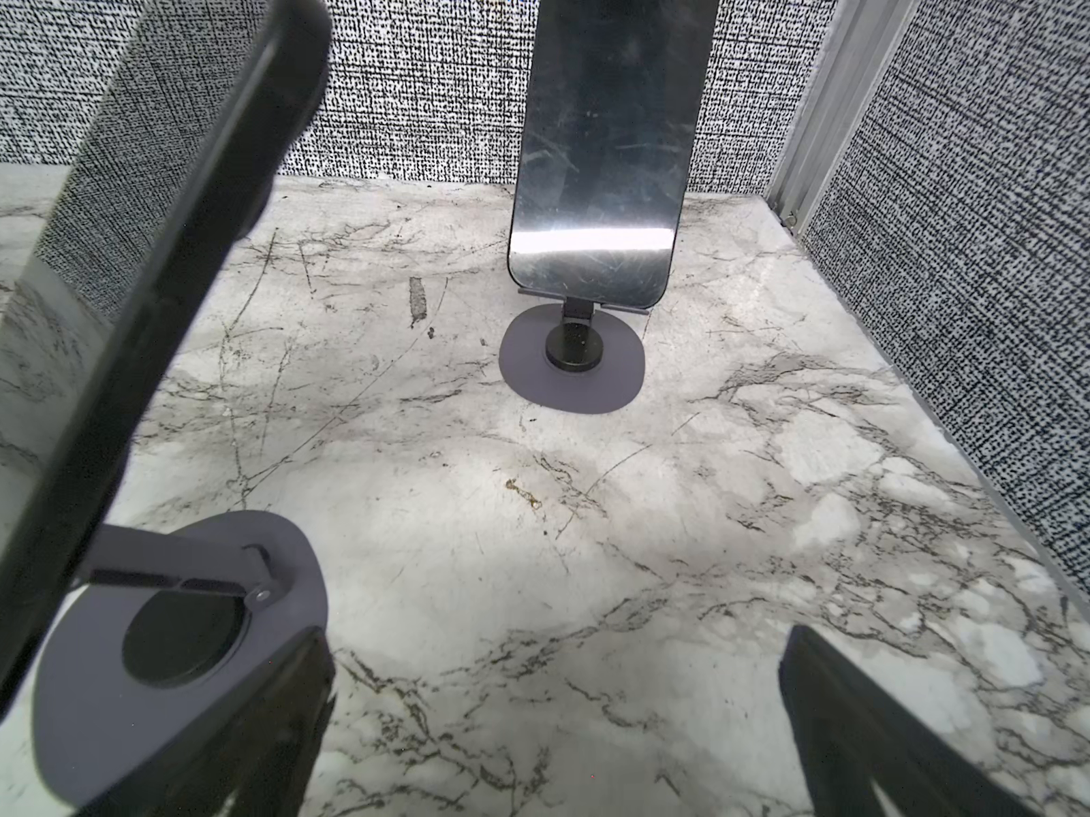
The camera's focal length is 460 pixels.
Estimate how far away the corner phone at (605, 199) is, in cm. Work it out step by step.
Physical size ≈ 7.2 cm
Endpoints: (515, 185), (682, 212)
Size in pixels = sqrt((682 - 515)^2 + (212 - 185)^2) = 169 px
Distance = focal length * physical size / size in pixels = 460 * 7.2 / 169 = 19.6 cm
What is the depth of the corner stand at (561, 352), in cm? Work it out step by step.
Physical size ≈ 8.4 cm
Endpoints: (503, 338), (644, 372)
Size in pixels = sqrt((644 - 503)^2 + (372 - 338)^2) = 145 px
Distance = focal length * physical size / size in pixels = 460 * 8.4 / 145 = 26.6 cm
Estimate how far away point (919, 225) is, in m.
0.343
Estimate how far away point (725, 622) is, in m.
0.177
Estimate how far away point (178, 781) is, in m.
0.060
